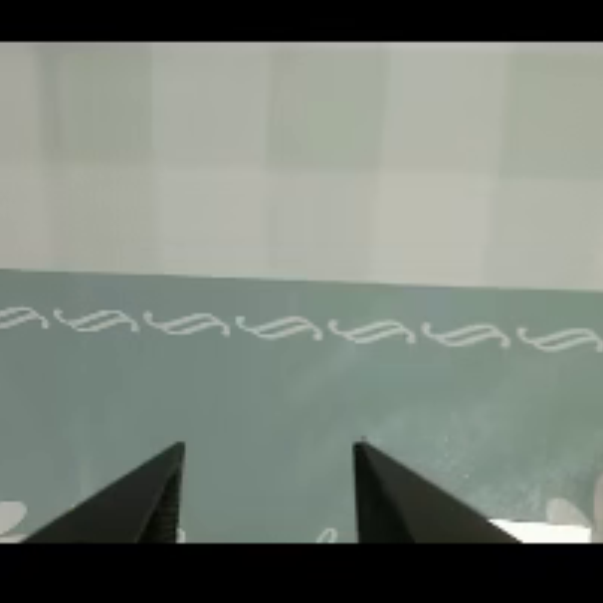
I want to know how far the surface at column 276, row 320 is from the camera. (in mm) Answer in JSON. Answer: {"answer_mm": 279}
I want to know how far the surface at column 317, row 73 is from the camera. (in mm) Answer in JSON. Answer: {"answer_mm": 249}
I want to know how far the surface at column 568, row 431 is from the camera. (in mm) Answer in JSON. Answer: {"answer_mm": 293}
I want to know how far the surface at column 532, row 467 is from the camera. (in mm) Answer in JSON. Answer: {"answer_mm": 297}
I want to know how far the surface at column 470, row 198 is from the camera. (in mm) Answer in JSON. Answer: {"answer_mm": 264}
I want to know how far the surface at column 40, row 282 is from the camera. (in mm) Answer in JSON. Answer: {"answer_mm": 273}
